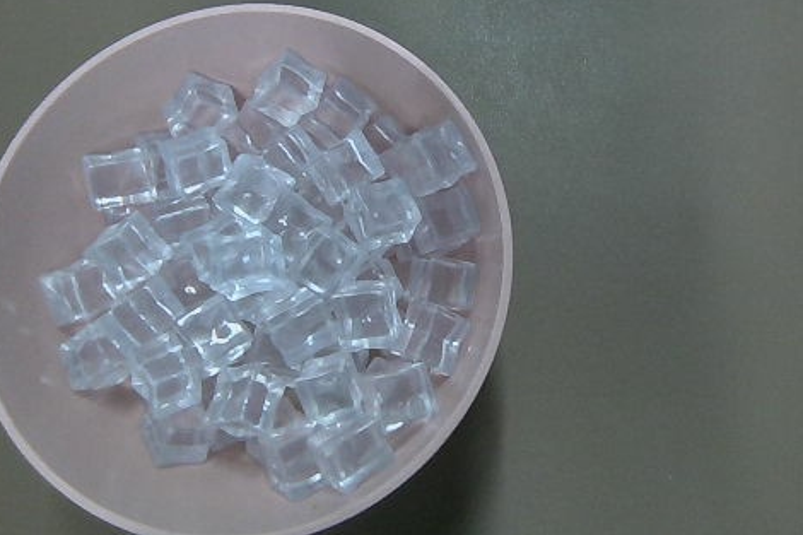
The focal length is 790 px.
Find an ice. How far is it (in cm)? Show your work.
Location: (204, 105)
Opposite edges: (164, 106), (233, 98)
Apparent span = √((233 − 164)² + (106 − 98)²) = 69 px
True span ≈ 3.0 cm
Distance from the camera = focal length × true span / apparent span = 790 × 3.0 / 69 = 34.3 cm
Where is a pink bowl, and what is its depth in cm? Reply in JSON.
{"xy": [33, 224], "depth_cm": 31.3}
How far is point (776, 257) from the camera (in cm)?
38.3
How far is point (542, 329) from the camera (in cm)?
37.7
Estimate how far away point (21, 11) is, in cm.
41.9
